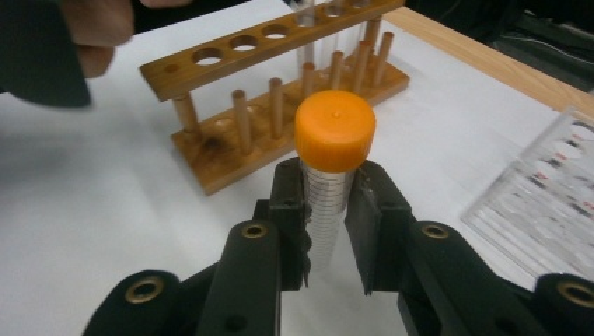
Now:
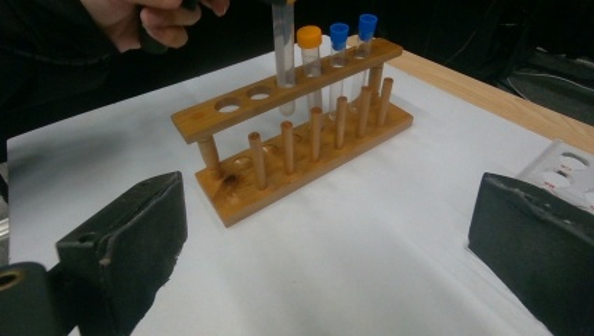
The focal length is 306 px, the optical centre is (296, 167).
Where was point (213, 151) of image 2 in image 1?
[191, 111]
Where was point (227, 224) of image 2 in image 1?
[208, 193]
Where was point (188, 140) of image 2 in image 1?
[161, 97]
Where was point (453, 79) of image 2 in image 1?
[449, 38]
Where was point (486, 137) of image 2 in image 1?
[484, 103]
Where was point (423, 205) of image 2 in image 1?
[419, 173]
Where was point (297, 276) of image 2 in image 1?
hidden
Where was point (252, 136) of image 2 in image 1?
[236, 94]
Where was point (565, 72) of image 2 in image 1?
[549, 37]
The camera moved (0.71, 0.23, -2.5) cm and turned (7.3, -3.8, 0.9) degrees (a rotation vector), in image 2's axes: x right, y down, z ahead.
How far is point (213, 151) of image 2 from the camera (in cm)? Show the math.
Same point in image 1: (191, 111)
Lens distortion: small
Without the rotation = (191, 111) rotated by (-7.3, 3.8, -0.9) degrees = (214, 153)
Shift in y = 153 - 151 = 2 px, too small to triangulate
Depth ~ 26.5 cm
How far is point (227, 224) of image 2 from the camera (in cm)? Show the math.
Same point in image 1: (208, 193)
Lens distortion: small
Without the rotation = (208, 193) rotated by (-7.3, 3.8, -0.9) degrees = (229, 233)
Shift in y = 233 - 224 = 9 px, too small to triangulate
Depth ~ 26.4 cm
